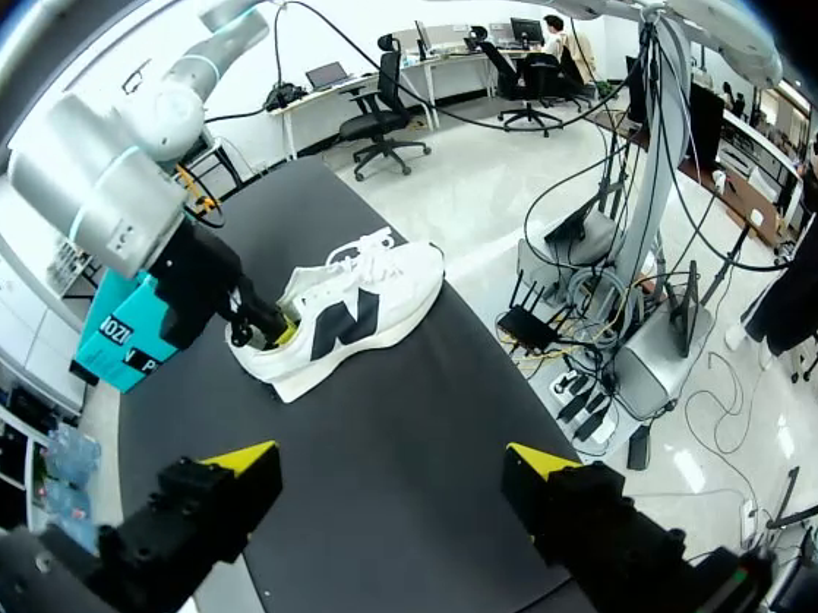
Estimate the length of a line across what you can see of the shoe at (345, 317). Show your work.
Real size ≈ 11.5 cm
Opposite edges: (317, 267), (363, 349)
Apparent size = sqrt((363 - 317)^2 + (349 - 267)^2) = 94 px
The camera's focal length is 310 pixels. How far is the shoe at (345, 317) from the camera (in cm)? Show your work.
Distance = focal length * real size / apparent size = 310 * 11.5 / 94 = 37.9 cm
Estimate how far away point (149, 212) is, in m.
0.168
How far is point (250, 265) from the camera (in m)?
0.585
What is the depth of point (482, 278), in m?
1.396
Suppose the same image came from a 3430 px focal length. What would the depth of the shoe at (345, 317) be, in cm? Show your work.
Distance = focal length * real size / apparent size = 3430 * 11.5 / 94 = 419.6 cm
